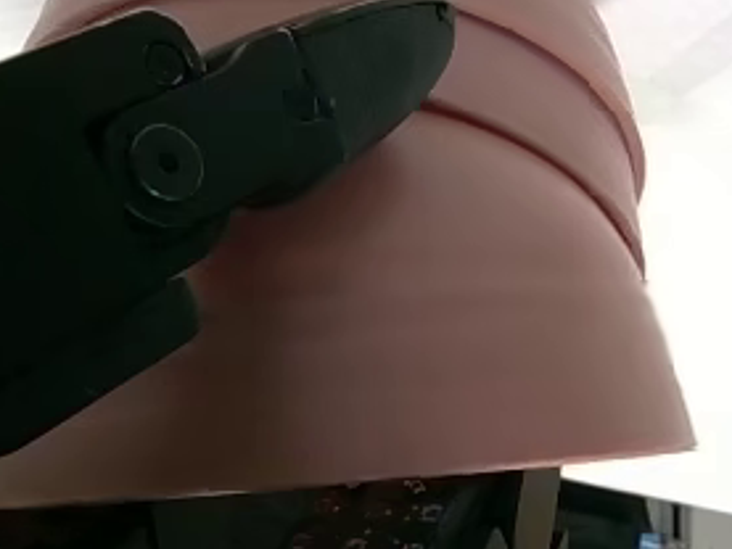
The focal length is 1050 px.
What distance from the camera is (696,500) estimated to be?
62.5 cm

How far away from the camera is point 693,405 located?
1.595 ft

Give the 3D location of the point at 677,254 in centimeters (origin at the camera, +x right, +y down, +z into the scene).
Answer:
(10.6, -0.6, 35.4)

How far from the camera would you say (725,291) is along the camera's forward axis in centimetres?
37.7

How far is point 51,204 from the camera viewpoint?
0.273 ft

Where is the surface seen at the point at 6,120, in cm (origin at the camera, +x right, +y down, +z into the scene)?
(-2.7, -1.2, 8.3)

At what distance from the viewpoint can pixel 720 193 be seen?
0.316m

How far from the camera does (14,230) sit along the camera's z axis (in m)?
0.082

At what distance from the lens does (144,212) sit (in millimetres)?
86

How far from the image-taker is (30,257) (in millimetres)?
82

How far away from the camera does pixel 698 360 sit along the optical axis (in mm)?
436
